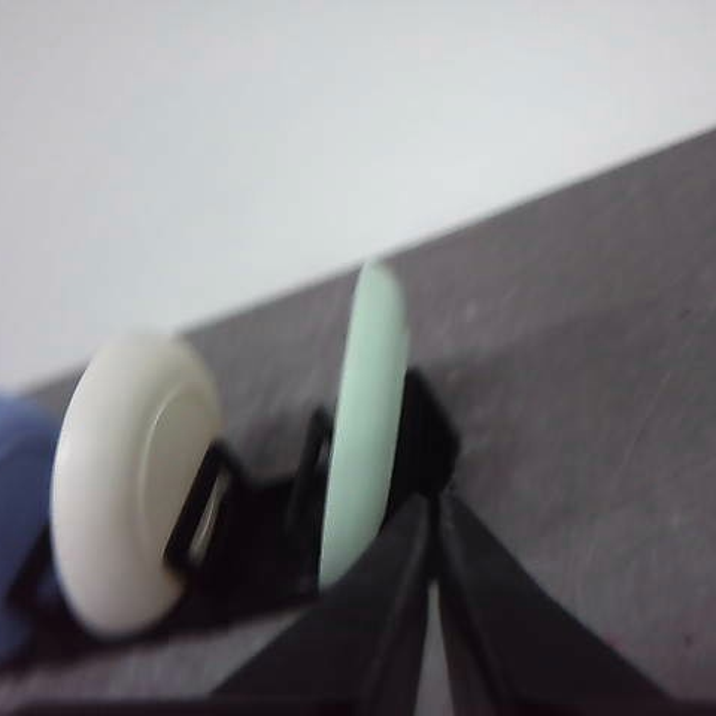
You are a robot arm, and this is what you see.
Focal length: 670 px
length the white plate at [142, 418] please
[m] about 0.175 m
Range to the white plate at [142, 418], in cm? about 39.5 cm
